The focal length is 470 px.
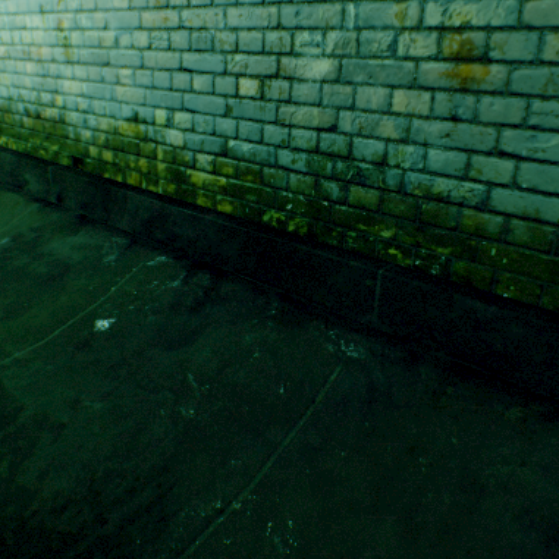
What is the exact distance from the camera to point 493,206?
4.73ft

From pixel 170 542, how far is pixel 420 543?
656 mm

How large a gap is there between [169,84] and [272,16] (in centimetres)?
75

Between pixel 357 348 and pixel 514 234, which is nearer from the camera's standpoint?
pixel 514 234

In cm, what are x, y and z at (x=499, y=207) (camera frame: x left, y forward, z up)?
(-72, 143, 24)

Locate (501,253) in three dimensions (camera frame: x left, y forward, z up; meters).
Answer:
(-0.74, 1.47, 0.09)

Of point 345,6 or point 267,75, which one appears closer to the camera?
point 345,6

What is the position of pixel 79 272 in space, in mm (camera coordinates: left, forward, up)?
(998, 2582, 52)

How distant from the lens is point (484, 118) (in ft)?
4.53

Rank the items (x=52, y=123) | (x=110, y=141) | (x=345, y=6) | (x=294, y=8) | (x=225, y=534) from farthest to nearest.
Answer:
(x=52, y=123), (x=110, y=141), (x=294, y=8), (x=345, y=6), (x=225, y=534)

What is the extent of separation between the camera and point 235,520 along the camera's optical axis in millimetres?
1379

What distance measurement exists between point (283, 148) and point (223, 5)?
673 mm

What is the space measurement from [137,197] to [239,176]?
0.72 m

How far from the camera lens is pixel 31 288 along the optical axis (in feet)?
8.47

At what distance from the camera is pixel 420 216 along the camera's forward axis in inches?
64.4

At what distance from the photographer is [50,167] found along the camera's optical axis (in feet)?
10.6

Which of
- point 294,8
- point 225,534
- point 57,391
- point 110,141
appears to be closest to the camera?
point 225,534

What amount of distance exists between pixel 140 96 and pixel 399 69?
1564 mm

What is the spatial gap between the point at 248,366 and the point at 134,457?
0.46 metres

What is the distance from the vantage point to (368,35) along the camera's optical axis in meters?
1.57

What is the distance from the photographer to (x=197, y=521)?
139 centimetres

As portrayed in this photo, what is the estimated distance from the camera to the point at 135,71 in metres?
2.53

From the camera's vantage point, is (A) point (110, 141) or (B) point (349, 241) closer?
(B) point (349, 241)
